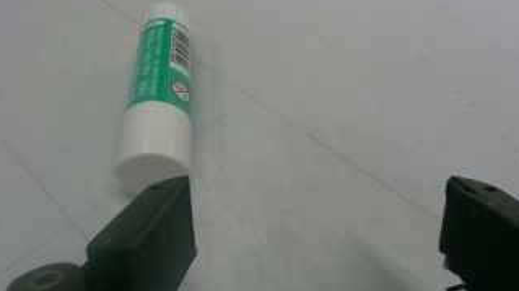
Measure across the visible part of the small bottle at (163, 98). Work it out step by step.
Actual span ~ 2.2 cm
Endpoints: (130, 93), (189, 103)
Span in the image = sqrt((189 - 130)**2 + (103 - 93)**2) = 60 px
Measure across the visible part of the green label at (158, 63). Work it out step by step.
Actual span ~ 2.1 cm
Endpoints: (137, 61), (189, 68)
Span in the image = sqrt((189 - 137)**2 + (68 - 61)**2) = 52 px
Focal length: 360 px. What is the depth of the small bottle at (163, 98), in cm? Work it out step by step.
Distance from the camera = focal length * actual span / span in the image = 360 * 2.2 / 60 = 13.2 cm
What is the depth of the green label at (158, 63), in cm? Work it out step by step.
Distance from the camera = focal length * actual span / span in the image = 360 * 2.1 / 52 = 14.5 cm
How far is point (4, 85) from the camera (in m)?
0.169
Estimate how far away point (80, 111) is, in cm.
16.1
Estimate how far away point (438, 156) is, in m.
0.154
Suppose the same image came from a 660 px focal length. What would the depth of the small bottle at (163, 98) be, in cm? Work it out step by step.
Distance from the camera = focal length * actual span / span in the image = 660 * 2.2 / 60 = 24.2 cm
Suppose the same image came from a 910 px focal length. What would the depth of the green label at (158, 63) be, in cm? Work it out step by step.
Distance from the camera = focal length * actual span / span in the image = 910 * 2.1 / 52 = 36.8 cm
